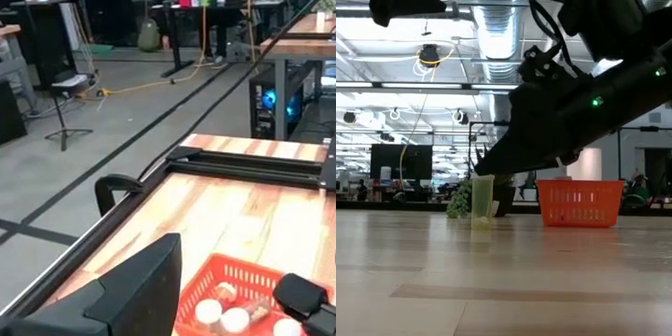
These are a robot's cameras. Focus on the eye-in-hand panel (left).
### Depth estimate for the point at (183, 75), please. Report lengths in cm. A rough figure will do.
465 cm

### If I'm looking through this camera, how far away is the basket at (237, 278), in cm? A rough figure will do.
45 cm

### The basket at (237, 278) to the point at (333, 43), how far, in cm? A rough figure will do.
156 cm

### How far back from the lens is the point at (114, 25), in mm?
5508 mm

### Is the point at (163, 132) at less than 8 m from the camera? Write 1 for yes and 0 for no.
1

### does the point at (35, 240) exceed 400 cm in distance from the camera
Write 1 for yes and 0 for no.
0

